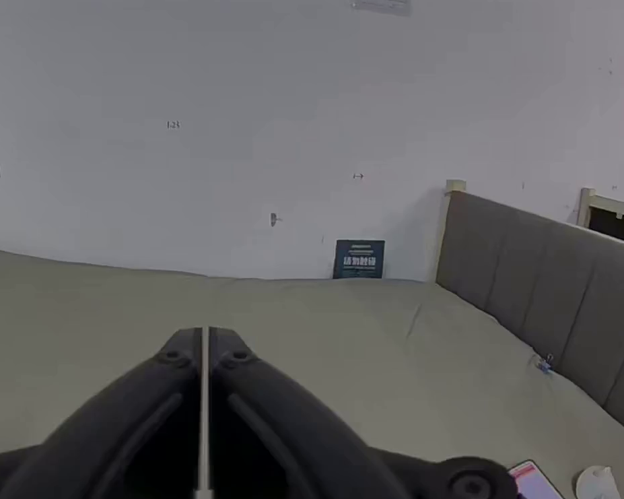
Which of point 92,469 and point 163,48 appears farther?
point 163,48

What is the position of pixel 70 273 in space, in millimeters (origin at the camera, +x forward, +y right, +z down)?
(975, -697, 101)

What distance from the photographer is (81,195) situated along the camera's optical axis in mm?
1064

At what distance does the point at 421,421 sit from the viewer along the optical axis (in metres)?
0.634

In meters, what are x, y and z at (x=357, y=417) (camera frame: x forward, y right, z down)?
(0.638, 0.090, 0.291)

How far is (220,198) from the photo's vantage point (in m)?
1.174

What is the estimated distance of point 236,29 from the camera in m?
1.028

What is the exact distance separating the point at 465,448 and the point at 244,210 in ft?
3.008

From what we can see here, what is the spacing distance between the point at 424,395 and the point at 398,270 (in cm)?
73.0

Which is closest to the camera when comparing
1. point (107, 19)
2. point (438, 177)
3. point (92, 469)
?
point (92, 469)

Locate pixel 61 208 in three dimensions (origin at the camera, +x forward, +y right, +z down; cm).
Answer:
(106.0, -81.1, -10.7)

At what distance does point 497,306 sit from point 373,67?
820mm

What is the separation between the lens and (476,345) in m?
0.860

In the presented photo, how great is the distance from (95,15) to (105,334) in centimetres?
97.2

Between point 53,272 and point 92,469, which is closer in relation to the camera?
point 92,469

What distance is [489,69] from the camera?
1.273 meters

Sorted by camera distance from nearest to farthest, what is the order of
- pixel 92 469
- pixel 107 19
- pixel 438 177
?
pixel 92 469 < pixel 107 19 < pixel 438 177

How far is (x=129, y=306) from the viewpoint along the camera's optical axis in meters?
0.876

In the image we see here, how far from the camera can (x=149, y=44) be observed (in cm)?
97.6

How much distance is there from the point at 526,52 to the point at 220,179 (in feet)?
4.328

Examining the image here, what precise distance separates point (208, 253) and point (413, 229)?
719mm

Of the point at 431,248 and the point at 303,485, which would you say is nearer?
the point at 303,485

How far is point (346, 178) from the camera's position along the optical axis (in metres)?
1.253
